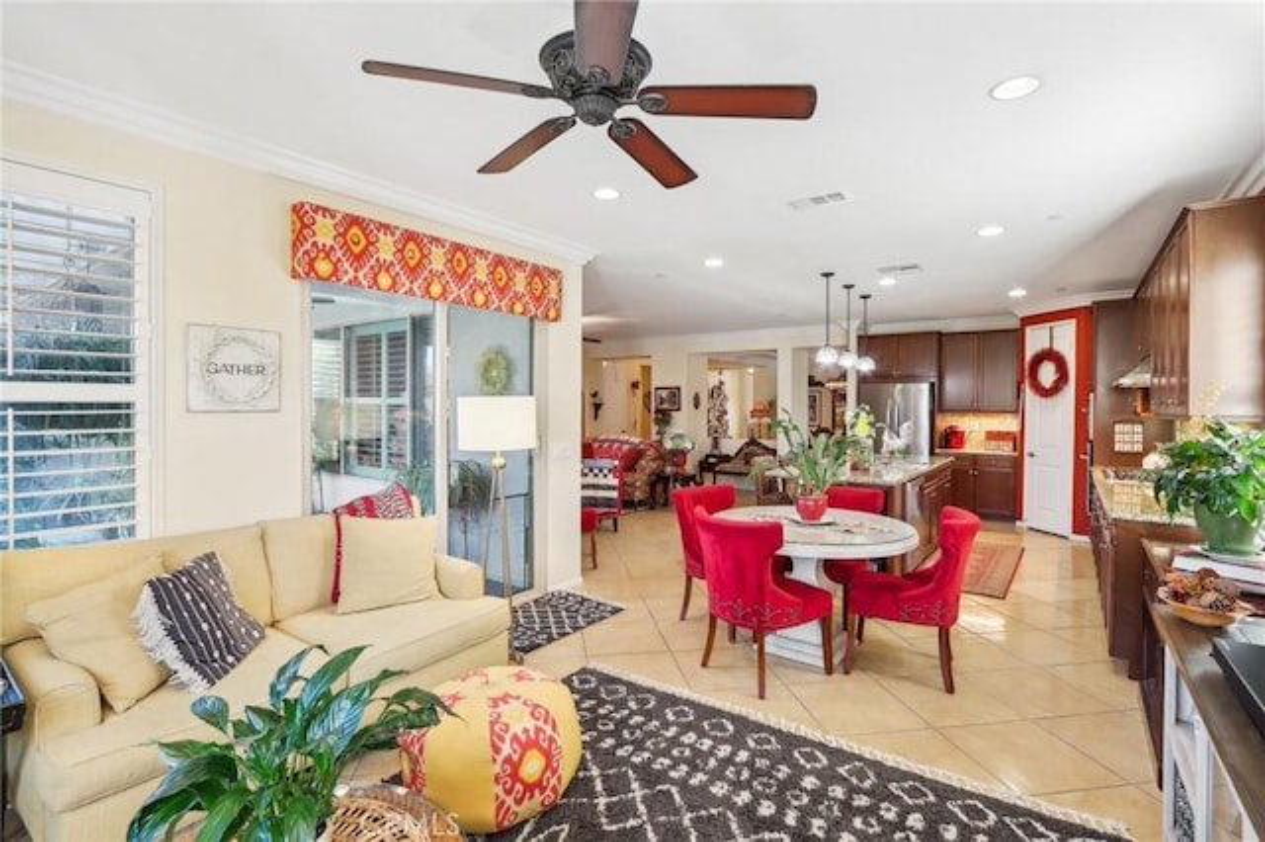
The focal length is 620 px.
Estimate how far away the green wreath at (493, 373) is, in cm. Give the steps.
Endpoints: (495, 345), (495, 395)
Actual span: about 35.6 cm
Apparent span = 395 - 345 = 50 px
Depth = focal length * actual span / apparent span = 620 * 35.6 / 50 = 441.4 cm
